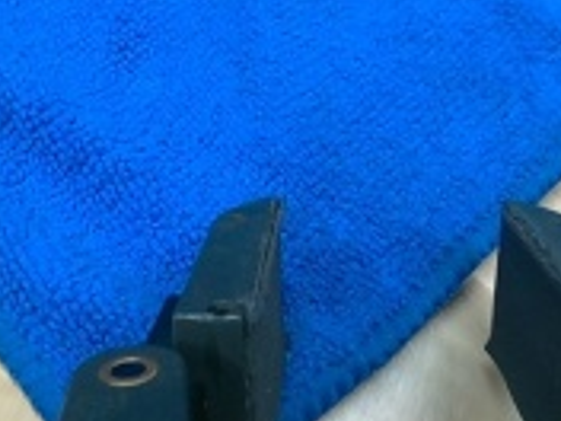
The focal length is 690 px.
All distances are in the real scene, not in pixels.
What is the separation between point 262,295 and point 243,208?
0.019 metres

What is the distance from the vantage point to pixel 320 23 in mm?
140

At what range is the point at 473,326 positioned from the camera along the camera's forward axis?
113 mm

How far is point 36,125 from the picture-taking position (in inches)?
4.31

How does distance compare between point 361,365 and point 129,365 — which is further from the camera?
point 361,365

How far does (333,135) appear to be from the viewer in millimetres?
129

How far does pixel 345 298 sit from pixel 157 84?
0.051m

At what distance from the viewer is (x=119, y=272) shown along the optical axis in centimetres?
9.8

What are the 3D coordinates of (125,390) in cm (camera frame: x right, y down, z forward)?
(-1.4, 1.7, 6.6)

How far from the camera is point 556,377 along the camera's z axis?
0.076 metres

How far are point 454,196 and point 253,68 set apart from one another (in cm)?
4.6

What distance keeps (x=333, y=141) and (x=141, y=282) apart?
0.156 ft

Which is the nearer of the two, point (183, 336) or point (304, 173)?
point (183, 336)

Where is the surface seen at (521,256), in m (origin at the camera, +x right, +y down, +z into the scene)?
(0.030, 0.006, 0.085)

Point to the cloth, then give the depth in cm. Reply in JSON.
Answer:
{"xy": [262, 36], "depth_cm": 13.8}

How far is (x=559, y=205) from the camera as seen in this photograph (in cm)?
12.3

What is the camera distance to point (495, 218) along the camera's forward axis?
0.398 feet
